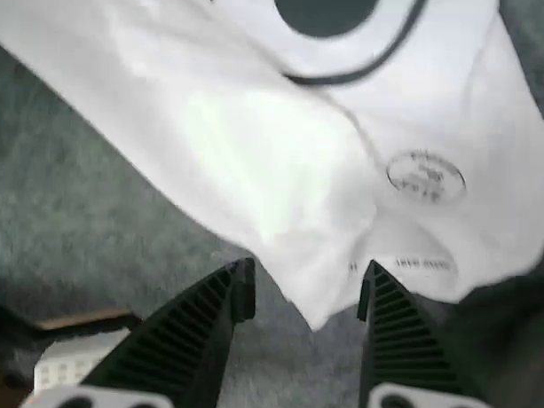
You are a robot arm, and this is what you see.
depth from camera for the spot at (443, 362)
Use cm.
~8.6 cm.
Give the 3D distance separating the spot at (396, 52) and the spot at (82, 364). Use cm.
~22.7 cm.
I need the depth offset of the spot at (82, 364) relative to the spot at (515, 207), please. Use cm.
~3.8 cm.
Tell me how far into the scene the spot at (396, 52) sits, measured from the camera. Use cm.
~16.5 cm.
